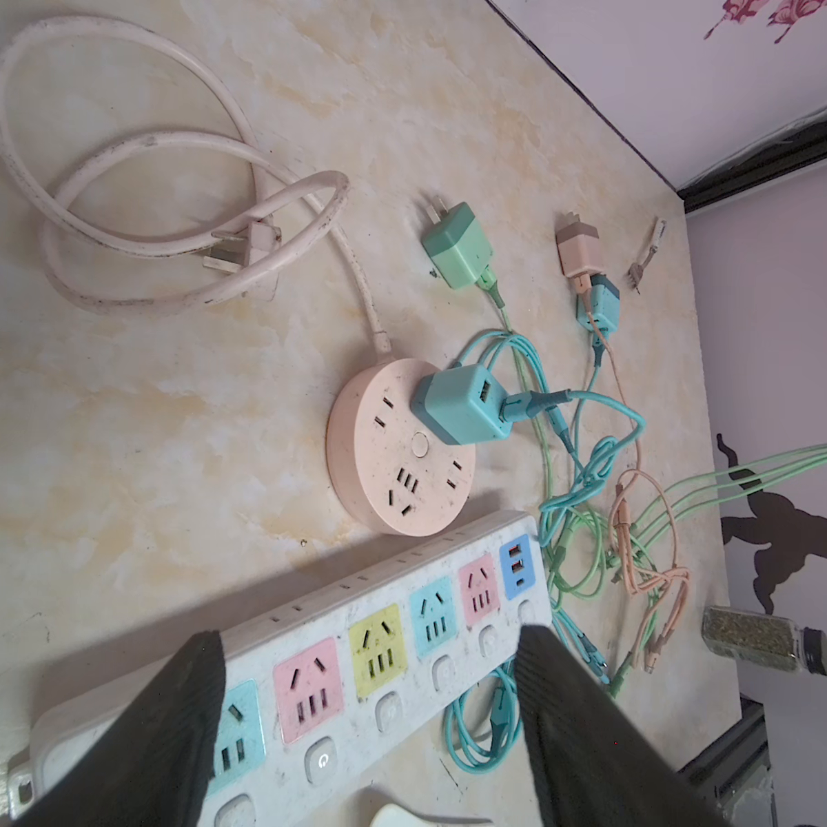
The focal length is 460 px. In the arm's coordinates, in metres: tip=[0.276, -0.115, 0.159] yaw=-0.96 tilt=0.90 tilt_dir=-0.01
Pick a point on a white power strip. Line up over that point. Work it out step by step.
White power strip: at (343, 667)
Where the gripper would land: (168, 575)
Offset right in the picture ≈ 0.079 m
Offset up in the picture ≈ -0.043 m
Picture right, in the arm's axes = (cos(yaw), sin(yaw)) = (cos(-0.96), sin(-0.96)) = (0.574, -0.819)
Picture up, in the arm's axes = (-sin(yaw), cos(yaw)) = (0.819, 0.574)
Move = offset right · picture right + offset up · picture up = 0.079 · (0.574, -0.819) + (-0.043) · (0.819, 0.574) = (0.010, -0.089) m
New position = tip + move = (0.276, -0.115) + (0.010, -0.089) = (0.286, -0.204) m
Length of the move = √(0.010² + (-0.089)²) = 0.090 m
Lined up already (within 0.02 m)? 0.090 ≥ 0.02, so no
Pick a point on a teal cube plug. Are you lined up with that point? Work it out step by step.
Teal cube plug: at (458, 397)
Where the gripper would land: (168, 575)
Offset right in the picture ≈ 0.125 m
Offset up in the picture ≈ 0.082 m
Picture right, in the arm's axes = (cos(yaw), sin(yaw)) = (cos(-0.96), sin(-0.96)) = (0.574, -0.819)
Picture up, in the arm's axes = (-sin(yaw), cos(yaw)) = (0.819, 0.574)
Move = offset right · picture right + offset up · picture up = 0.125 · (0.574, -0.819) + 0.082 · (0.819, 0.574) = (0.139, -0.055) m
New position = tip + move = (0.276, -0.115) + (0.139, -0.055) = (0.415, -0.170) m
Length of the move = √(0.139² + (-0.055)²) = 0.149 m
Lined up (within 0.02 m)? 0.149 ≥ 0.02, so no
